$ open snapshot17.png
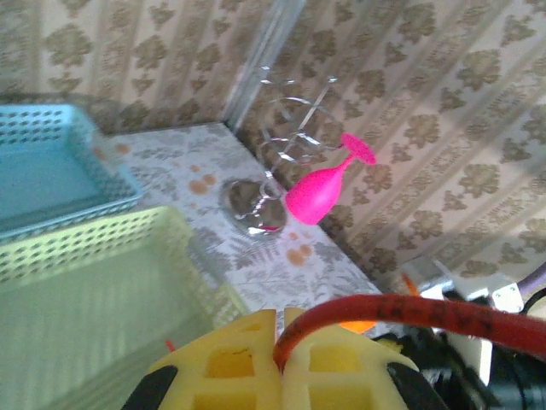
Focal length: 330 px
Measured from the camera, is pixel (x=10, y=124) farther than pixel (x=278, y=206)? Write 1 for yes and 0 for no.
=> 0
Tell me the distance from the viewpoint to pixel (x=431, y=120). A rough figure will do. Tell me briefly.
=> The camera is 63 cm from pixel (x=431, y=120).
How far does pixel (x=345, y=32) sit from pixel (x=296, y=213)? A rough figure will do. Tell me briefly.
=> Straight line: 39 cm.
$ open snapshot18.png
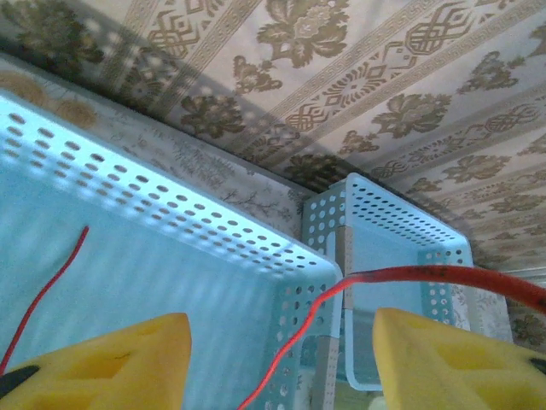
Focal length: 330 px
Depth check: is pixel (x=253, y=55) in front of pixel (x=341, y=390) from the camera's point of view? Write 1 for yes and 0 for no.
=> 1
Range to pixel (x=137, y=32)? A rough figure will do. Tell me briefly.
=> Its depth is about 25 cm.
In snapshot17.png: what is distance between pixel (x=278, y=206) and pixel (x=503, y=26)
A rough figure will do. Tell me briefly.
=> approx 50 cm
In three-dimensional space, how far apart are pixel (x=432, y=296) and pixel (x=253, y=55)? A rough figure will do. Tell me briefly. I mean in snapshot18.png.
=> I get 45 cm.
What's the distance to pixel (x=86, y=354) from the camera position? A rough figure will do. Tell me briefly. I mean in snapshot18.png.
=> I'd estimate 7 cm.
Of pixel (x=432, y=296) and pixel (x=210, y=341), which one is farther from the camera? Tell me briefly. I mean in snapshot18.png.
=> Pixel (x=432, y=296), it's more distant.
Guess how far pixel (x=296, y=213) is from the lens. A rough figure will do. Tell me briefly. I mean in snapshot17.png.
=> Depth: 62 cm.
